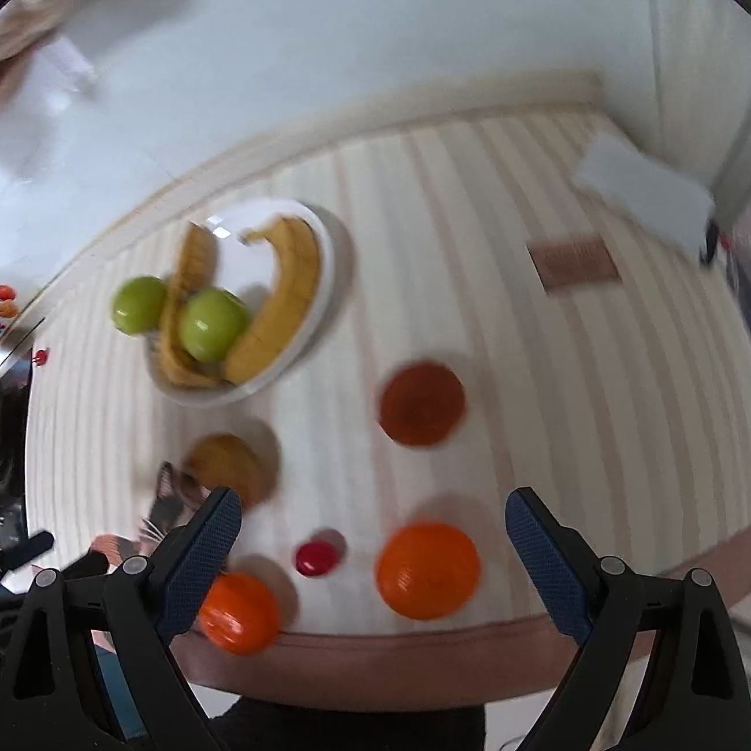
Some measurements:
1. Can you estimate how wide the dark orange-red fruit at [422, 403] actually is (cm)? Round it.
5 centimeters
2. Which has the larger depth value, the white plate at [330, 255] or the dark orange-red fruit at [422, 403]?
The white plate
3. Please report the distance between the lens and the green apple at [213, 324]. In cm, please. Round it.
25 centimeters
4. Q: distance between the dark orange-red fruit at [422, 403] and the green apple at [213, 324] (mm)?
166 millimeters
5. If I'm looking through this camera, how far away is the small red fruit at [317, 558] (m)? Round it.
0.22 meters
